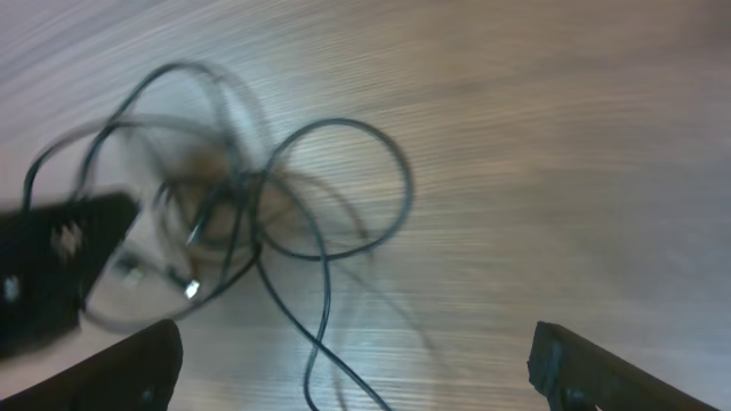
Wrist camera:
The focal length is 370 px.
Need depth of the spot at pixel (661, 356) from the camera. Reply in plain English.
The spot at pixel (661, 356) appears at a camera distance of 18.7cm.

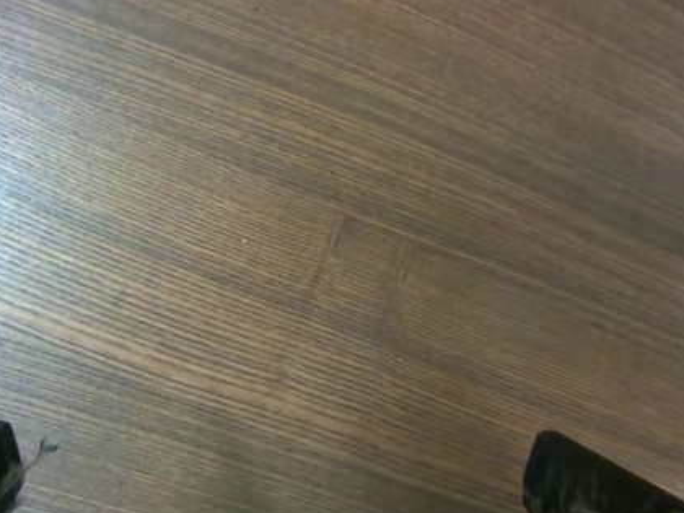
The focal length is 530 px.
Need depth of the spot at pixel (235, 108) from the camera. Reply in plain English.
The spot at pixel (235, 108) appears at a camera distance of 23.7cm.

